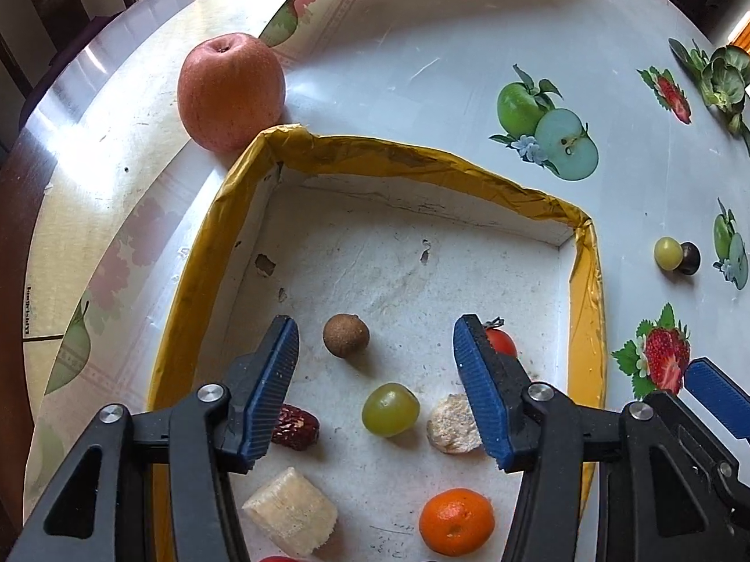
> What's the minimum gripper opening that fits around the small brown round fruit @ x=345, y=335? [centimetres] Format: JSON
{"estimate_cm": 2.1}
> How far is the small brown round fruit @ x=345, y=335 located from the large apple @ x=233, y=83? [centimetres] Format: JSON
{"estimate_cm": 14.2}
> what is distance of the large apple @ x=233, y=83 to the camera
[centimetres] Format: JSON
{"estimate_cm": 17.2}
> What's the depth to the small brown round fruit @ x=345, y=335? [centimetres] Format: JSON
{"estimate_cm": 15.4}
